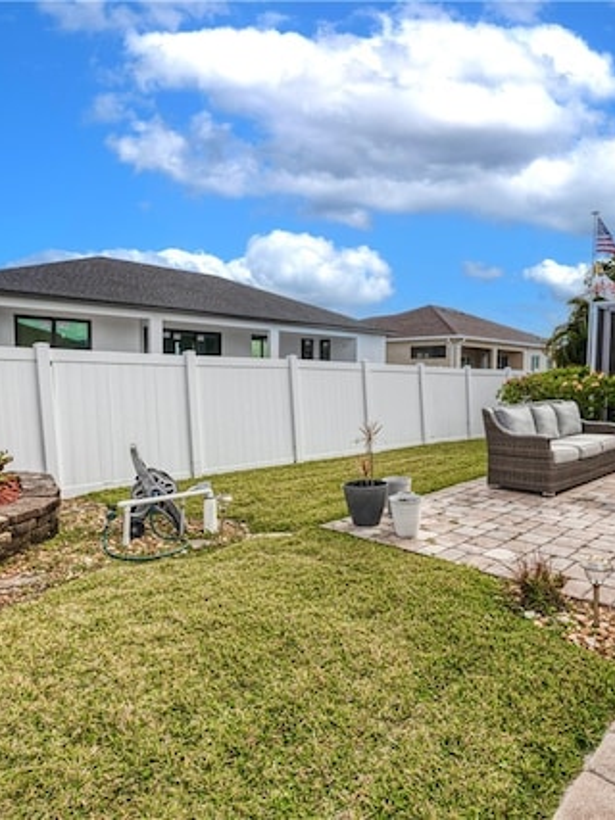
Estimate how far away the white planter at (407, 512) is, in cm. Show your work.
Edge pixels: (404, 492), (404, 539)
Actual size ≈ 40.6 cm
Apparent size = 539 - 492 = 47 px
Focal length ≈ 540 px
Distance from the camera = focal length * actual size / apparent size = 540 * 40.6 / 47 = 466.5 cm
